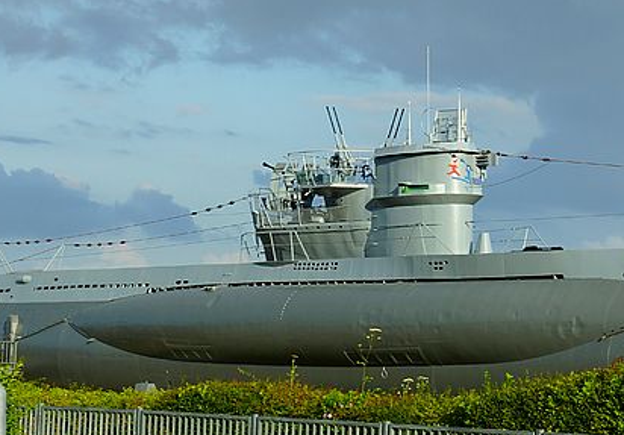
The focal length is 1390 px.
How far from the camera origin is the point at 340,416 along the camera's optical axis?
76.8 ft

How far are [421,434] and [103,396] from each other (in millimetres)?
14473

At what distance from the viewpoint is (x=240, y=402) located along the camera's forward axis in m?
24.6

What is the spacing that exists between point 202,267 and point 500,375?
16910 millimetres

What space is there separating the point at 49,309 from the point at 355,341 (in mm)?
19949

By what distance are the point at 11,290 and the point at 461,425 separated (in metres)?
45.5

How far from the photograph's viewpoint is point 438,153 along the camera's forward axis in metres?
53.0

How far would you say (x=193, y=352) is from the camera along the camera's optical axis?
163 feet

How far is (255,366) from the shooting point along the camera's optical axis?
4832 centimetres

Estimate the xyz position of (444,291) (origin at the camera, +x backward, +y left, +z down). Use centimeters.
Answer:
(-4542, -433, 242)

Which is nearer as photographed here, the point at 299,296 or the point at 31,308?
the point at 299,296

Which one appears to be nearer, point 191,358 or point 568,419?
point 568,419

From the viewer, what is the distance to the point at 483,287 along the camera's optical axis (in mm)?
44953

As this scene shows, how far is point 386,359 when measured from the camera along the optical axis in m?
45.3

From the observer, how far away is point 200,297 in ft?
167

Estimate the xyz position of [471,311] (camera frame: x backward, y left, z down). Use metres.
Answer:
(-43.86, -5.04, 2.96)

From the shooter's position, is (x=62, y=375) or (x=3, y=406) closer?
(x=3, y=406)

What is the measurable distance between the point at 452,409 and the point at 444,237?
102ft

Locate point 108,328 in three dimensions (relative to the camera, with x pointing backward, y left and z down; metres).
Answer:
(-52.24, 7.65, 4.15)

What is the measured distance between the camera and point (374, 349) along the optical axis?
45.2 metres

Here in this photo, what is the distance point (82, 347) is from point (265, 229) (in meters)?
9.12

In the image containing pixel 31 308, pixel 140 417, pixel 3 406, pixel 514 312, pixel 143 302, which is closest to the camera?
pixel 3 406

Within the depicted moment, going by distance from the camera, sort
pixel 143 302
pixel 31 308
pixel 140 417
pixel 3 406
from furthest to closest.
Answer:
pixel 31 308, pixel 143 302, pixel 140 417, pixel 3 406
